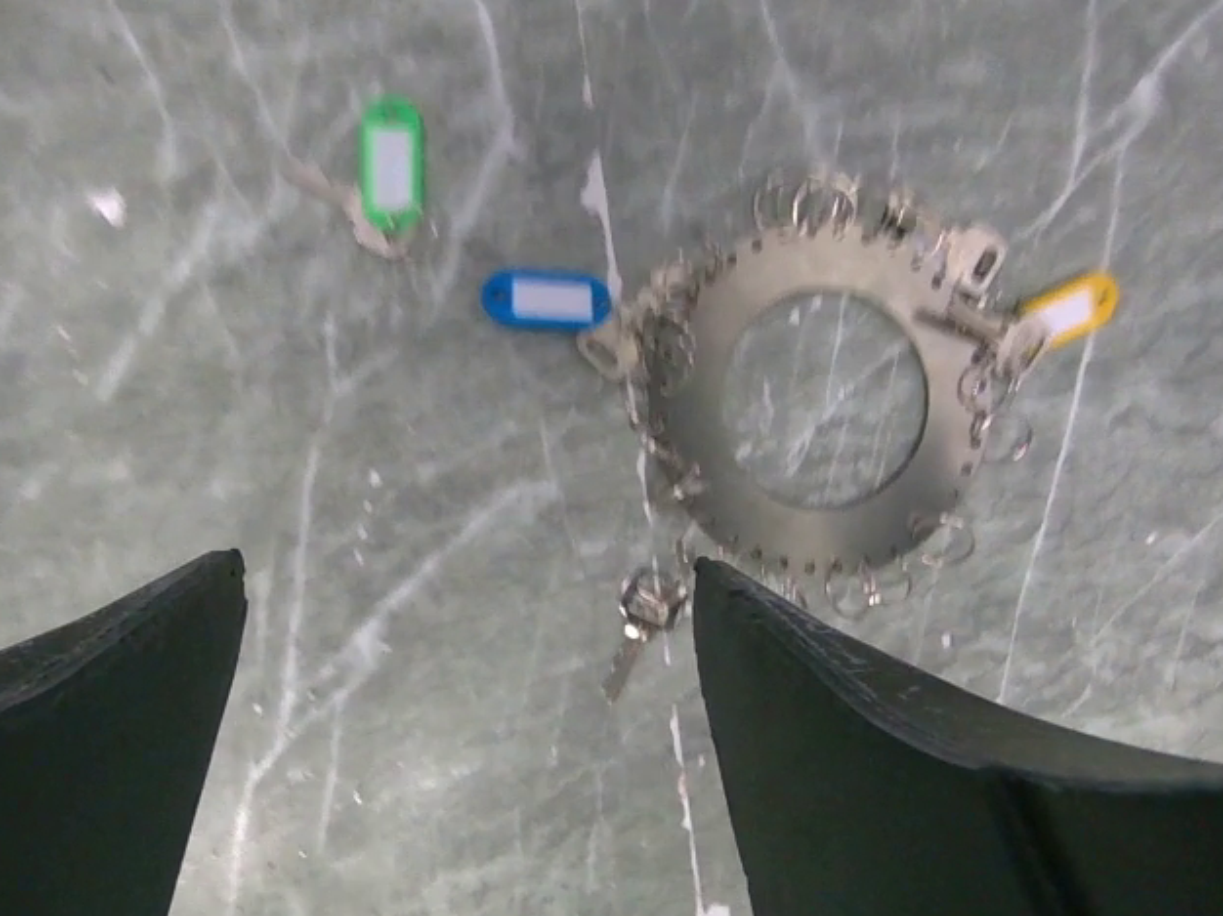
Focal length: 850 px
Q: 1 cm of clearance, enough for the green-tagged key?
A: no
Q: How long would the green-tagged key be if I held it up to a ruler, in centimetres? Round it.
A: about 5 cm
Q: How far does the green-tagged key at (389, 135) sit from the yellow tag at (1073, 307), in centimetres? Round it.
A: about 28 cm
